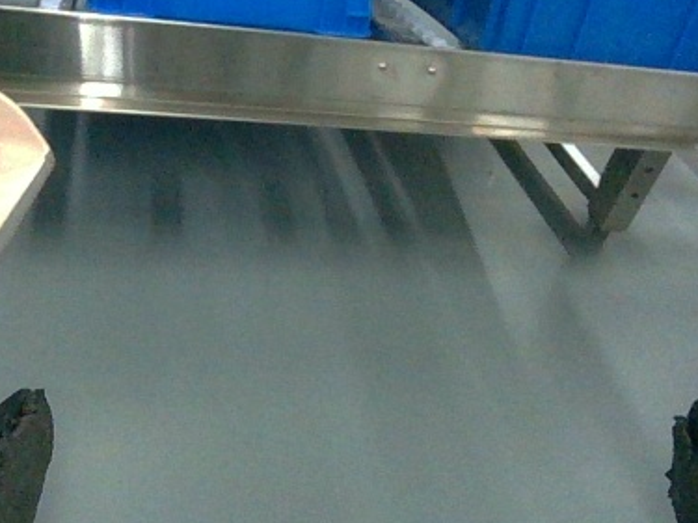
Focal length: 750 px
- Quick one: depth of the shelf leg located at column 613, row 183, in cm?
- 125.6 centimeters or so.
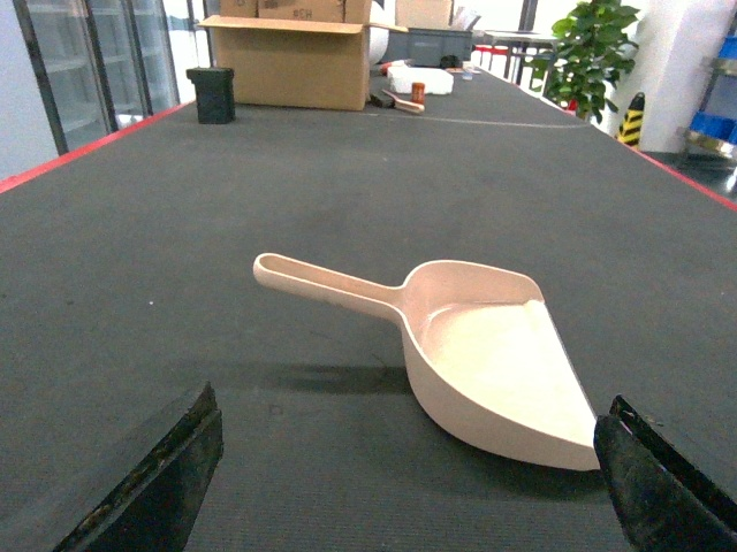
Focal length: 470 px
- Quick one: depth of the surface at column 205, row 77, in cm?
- 122.1 centimeters or so.
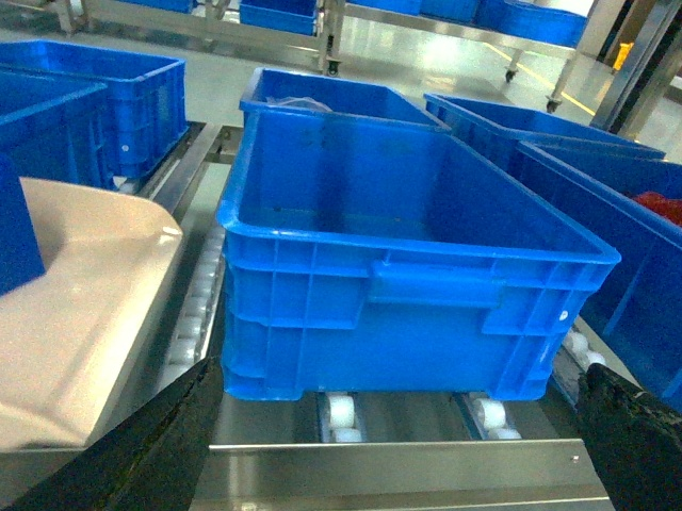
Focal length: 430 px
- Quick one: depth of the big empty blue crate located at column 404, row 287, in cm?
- 31.7 centimeters or so.
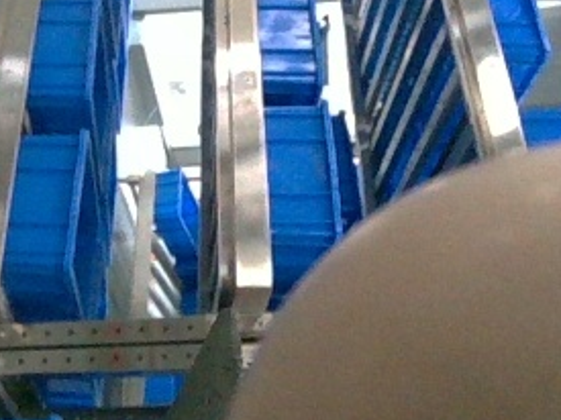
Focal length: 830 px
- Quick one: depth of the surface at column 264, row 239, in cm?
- 168.3 centimeters or so.
